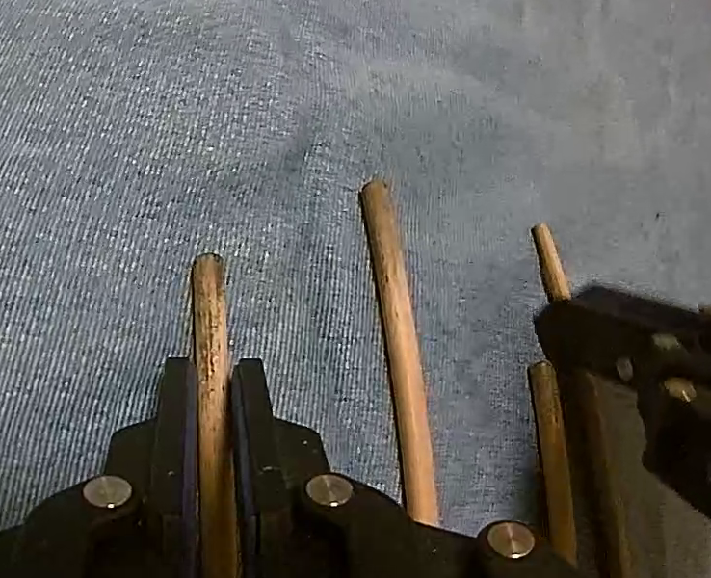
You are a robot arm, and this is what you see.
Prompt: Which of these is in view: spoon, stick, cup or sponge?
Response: Stick

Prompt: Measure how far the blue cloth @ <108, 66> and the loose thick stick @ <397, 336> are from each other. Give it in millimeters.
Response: 102 mm

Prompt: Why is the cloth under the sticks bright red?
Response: It isn't red; it's blue-grey

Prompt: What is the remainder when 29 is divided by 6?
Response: The remainder is 5.

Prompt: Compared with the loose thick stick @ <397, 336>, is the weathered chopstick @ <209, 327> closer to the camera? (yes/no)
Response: yes

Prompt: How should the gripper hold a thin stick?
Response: Gently, without snapping it

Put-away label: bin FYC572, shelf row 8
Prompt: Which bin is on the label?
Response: Bin FYC572

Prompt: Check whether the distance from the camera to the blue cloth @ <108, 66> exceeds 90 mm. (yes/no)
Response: yes

